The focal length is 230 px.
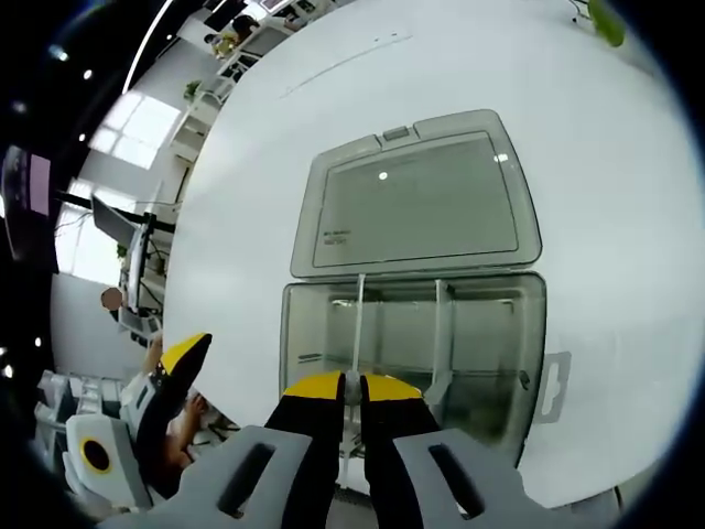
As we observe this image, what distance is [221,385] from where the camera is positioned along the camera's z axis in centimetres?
27.7

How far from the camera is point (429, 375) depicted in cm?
14.1

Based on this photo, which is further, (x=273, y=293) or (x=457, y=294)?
(x=273, y=293)

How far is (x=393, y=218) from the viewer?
0.490 feet

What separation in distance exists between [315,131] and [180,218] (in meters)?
0.574

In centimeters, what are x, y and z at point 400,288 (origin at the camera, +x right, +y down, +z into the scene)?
(3.1, 1.2, 15.1)

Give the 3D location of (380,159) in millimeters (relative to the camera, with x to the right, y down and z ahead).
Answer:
(21, -86, 166)

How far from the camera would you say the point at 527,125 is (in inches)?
4.92

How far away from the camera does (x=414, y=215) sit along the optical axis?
0.465 feet

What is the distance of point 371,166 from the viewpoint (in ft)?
0.555

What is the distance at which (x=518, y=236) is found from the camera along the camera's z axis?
10.0 cm

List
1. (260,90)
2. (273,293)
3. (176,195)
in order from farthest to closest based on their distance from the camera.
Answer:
(176,195)
(260,90)
(273,293)

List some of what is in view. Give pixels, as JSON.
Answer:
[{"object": "white worktop", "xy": [617, 166]}]

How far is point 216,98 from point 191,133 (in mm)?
1354

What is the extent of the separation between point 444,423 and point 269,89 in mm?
670

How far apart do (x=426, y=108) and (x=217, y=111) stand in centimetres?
380.6

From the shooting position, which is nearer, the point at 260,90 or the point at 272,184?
the point at 272,184

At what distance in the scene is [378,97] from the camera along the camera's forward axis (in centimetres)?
21.6
